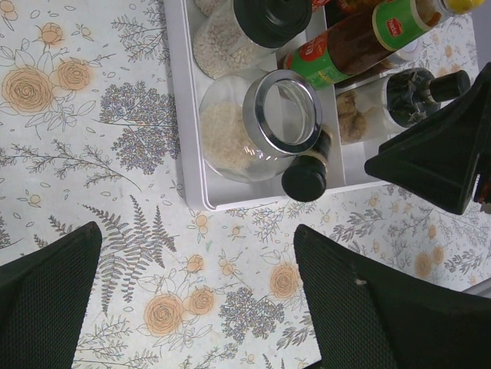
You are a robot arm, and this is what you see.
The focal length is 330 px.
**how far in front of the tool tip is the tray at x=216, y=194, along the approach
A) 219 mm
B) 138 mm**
B)

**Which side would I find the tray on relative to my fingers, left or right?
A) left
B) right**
B)

